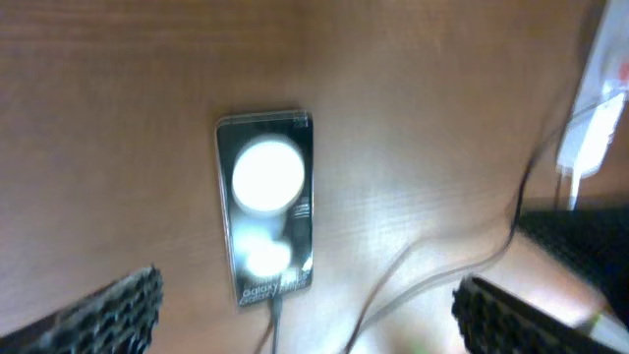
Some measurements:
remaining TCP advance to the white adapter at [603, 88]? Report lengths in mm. About 295 millimetres.
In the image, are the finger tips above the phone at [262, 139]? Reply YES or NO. NO.
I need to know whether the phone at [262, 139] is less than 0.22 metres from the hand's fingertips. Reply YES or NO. YES.
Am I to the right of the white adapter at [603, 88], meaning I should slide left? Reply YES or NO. NO.
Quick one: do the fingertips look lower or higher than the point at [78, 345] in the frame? Higher.
